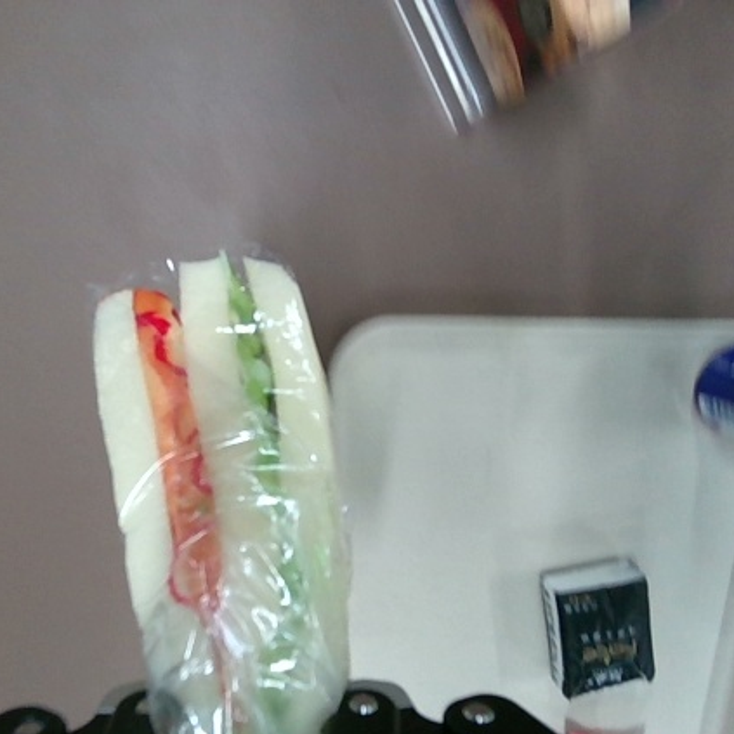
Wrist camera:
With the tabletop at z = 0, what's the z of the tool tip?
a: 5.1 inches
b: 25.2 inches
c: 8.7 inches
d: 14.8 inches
c: 8.7 inches
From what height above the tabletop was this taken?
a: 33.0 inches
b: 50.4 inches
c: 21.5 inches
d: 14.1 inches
d: 14.1 inches
